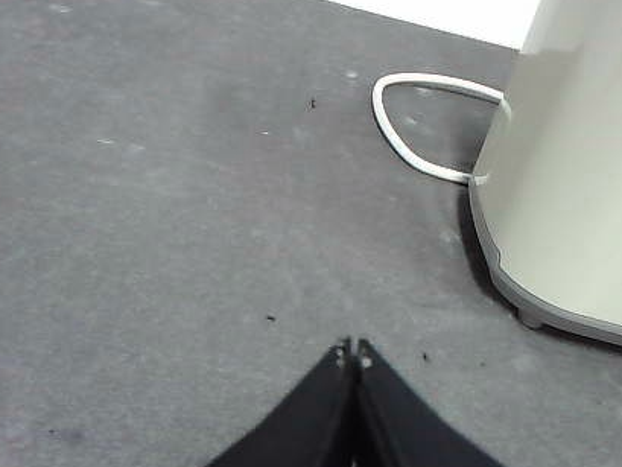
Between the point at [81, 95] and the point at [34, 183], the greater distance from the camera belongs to the point at [81, 95].
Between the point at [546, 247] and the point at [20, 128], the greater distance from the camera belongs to the point at [20, 128].
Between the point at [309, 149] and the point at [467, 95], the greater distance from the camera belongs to the point at [467, 95].
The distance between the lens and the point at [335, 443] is 10.0 cm.
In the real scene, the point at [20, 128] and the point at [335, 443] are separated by 36.6 cm, point to point.
